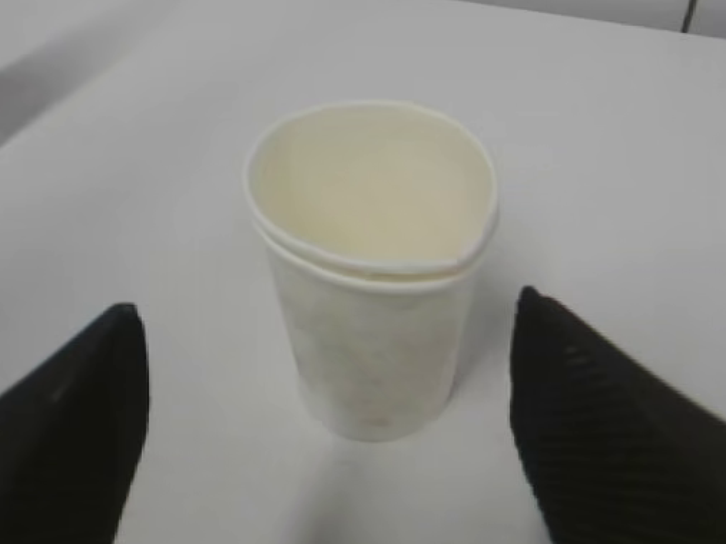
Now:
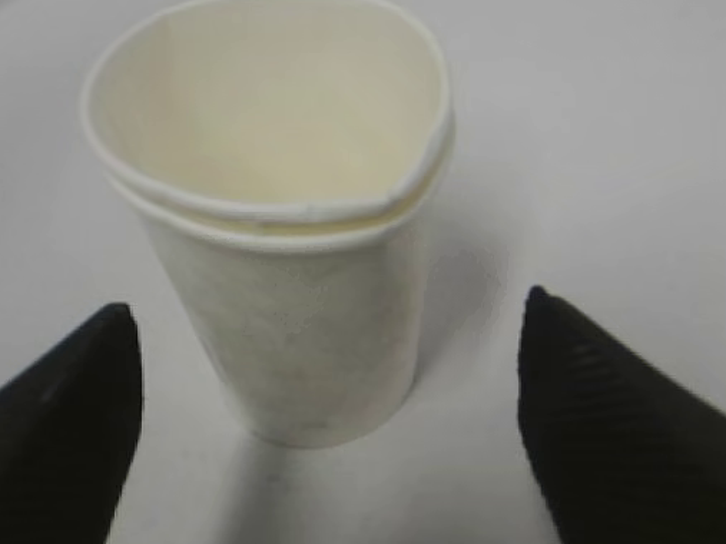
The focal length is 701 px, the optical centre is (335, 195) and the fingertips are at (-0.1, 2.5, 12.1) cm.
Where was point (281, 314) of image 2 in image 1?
[371, 335]
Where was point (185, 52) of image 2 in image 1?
[301, 144]
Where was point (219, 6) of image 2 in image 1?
[325, 112]
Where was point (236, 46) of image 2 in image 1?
[335, 141]
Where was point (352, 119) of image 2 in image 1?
[414, 197]
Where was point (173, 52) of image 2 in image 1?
[293, 144]
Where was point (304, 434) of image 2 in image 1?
[369, 429]
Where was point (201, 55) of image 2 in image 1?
[311, 146]
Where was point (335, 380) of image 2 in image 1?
[400, 385]
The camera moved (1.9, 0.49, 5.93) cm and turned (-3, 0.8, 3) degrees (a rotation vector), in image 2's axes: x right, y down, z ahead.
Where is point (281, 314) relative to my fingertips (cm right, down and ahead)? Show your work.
In image 1: (371, 335)
Lens distortion: small
With the camera's turn undone = (371, 335) rotated by (3, -0.8, -3) degrees = (367, 295)
Parallax in x = 367 - 281 = 86 px
Pixels from centre = 367 - 335 = 32 px
Depth = (focal length * move right - pixels from centre * move ahead) / parallax = (701 * 1.9 - 32 * 5.93) / 86 = (1331.9 - 189.76) / 86 = 1142.14 / 86 = 13.3 cm
Right of the camera = (x - centre x) * depth / focal length = (281 - 335) * 13.3 / 701 = -1.0 cm
Down from the camera = (y - centre y) * depth / focal length = (314 - 195) * 13.3 / 701 = 2.3 cm
Offset = (right, down, depth) - fingertips = (-1.0, 2.3, 13.3) - (-0.1, 2.5, 12.1) = (-0.9, -0.2, 1.2) cm
Is that point where the fingertips would close? maybe
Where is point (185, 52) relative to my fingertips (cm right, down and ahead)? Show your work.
In image 1: (301, 144)
Lens distortion: small
With the camera's turn undone = (301, 144) rotated by (3, -0.8, -3) degrees = (287, 109)
Parallax in x = 287 - 185 = 102 px
Pixels from centre = 287 - 335 = -48 px
Depth = (focal length * move right - pixels from centre * move ahead) / parallax = (701 * 1.9 - (-48) * 5.93) / 102 = (1331.9 - (-284.64)) / 102 = 1616.54 / 102 = 15.8 cm
Right of the camera = (x - centre x) * depth / focal length = (185 - 335) * 15.8 / 701 = -3.4 cm
Down from the camera = (y - centre y) * depth / focal length = (52 - 195) * 15.8 / 701 = -3.2 cm
Offset = (right, down, depth) - fingertips = (-3.4, -3.2, 15.8) - (-0.1, 2.5, 12.1) = (-3.3, -5.7, 3.7) cm
Is that point where the fingertips would close? no
